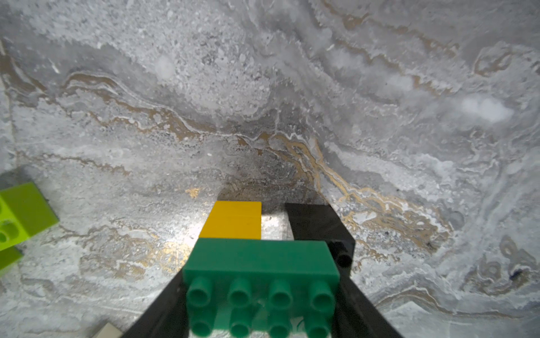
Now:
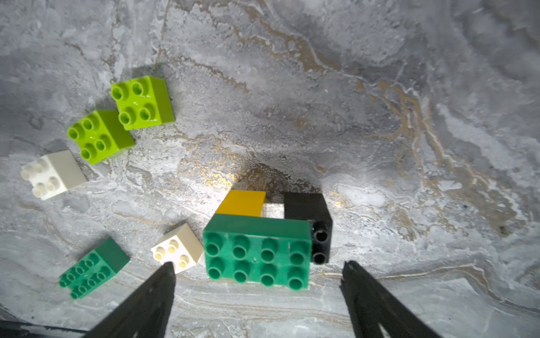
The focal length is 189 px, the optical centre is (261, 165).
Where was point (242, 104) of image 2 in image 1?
[126, 187]
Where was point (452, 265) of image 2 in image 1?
[395, 292]
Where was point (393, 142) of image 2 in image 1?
[294, 189]
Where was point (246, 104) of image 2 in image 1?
[130, 186]
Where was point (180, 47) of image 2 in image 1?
[39, 144]
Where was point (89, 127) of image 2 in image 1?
out of view
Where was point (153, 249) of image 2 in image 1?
out of view
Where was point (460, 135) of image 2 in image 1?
[357, 166]
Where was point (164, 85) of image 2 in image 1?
[33, 189]
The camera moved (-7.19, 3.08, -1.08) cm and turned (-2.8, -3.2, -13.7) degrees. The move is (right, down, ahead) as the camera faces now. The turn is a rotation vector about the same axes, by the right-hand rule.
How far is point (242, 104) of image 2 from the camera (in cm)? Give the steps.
Same point in image 1: (126, 187)
Lens distortion: small
Without the rotation = (126, 187) rotated by (2.8, 3.2, 13.7) degrees = (141, 147)
Shift in x = 141 − 242 = -101 px
Pixels from centre = 141 − 261 = -120 px
Depth = (focal length × move right − pixels from centre × move ahead) / shift = (189 × (-7.19) − (-120) × (-1.08)) / (-101) = (-1358.91 − 129.6) / (-101) = -1488.51 / (-101) = 14.7 cm
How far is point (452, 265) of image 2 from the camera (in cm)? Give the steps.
Same point in image 1: (395, 292)
Lens distortion: small, but non-square pixels can throw off triangulation
Depth by eye ≈ 15.9 cm
